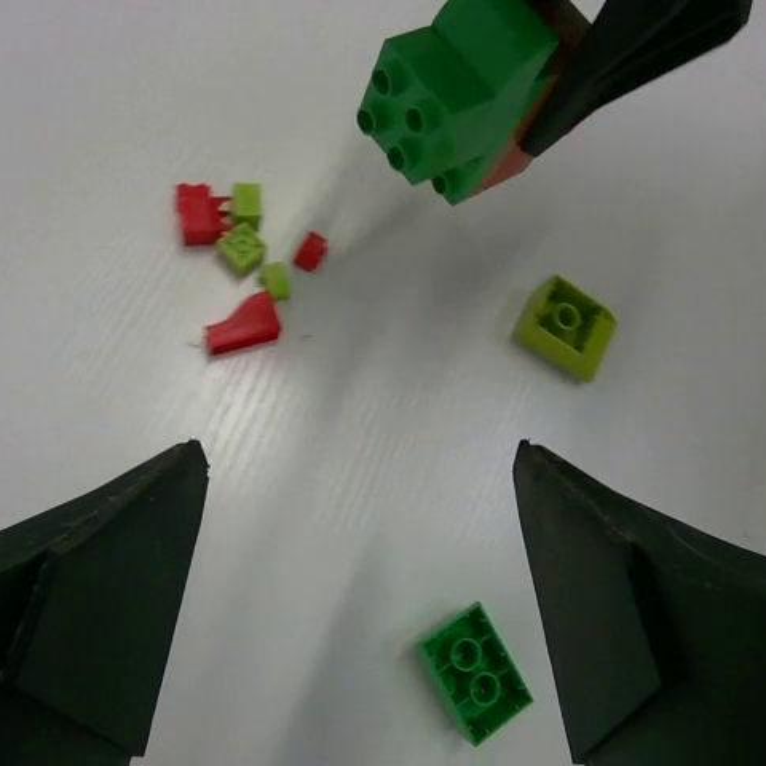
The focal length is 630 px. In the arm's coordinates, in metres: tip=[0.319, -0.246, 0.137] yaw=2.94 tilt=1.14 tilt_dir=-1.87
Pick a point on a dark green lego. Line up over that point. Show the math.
Dark green lego: at (455, 83)
Going straight down, the gripper lands at: (305, 501)
Error right in the image: about 0.030 m
Error up in the image: about 0.114 m
Image right, in the arm's axes = (cos(yaw), sin(yaw)) = (cos(2.94), sin(2.94)) = (-0.980, 0.200)
Image up, in the arm's axes = (-sin(yaw), cos(yaw)) = (-0.200, -0.980)
Move = error right * image right + error up * image up = 0.030 * (-0.980, 0.200) + 0.114 * (-0.200, -0.980) = (-0.052, -0.106) m
Target = tip + move = (0.319, -0.246) + (-0.052, -0.106) = (0.267, -0.352) m
Length of the move = sqrt((-0.052)^2 + (-0.106)^2) = 0.118 m
Lined up before the move (within 0.02 m)? 0.118 >= 0.02, so no
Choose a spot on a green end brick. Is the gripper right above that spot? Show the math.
Green end brick: at (240, 246)
Going straight down, the gripper lands at: (305, 501)
Error right in the image: about -0.034 m
Error up in the image: about 0.110 m
Image right, in the arm's axes = (cos(yaw), sin(yaw)) = (cos(2.94), sin(2.94)) = (-0.980, 0.200)
Image up, in the arm's axes = (-sin(yaw), cos(yaw)) = (-0.200, -0.980)
Move = error right * image right + error up * image up = -0.034 * (-0.980, 0.200) + 0.110 * (-0.200, -0.980) = (0.011, -0.115) m
Target = tip + move = (0.319, -0.246) + (0.011, -0.115) = (0.330, -0.361) m
Length of the move = sqrt(0.011^2 + (-0.115)^2) = 0.116 m
Lined up (within 0.02 m)? 0.116 >= 0.02, so no
